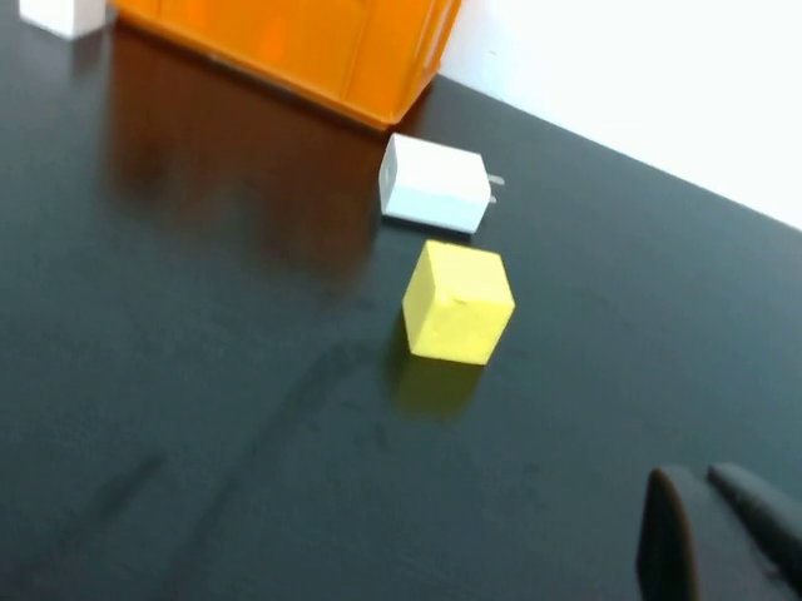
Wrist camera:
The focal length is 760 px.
the yellow cube seen at (458, 299) distance to camera: 315 mm
required jaw opening for the white charger seen at (432, 184): 65 mm
measured depth of the white charger seen at (432, 184): 399 mm
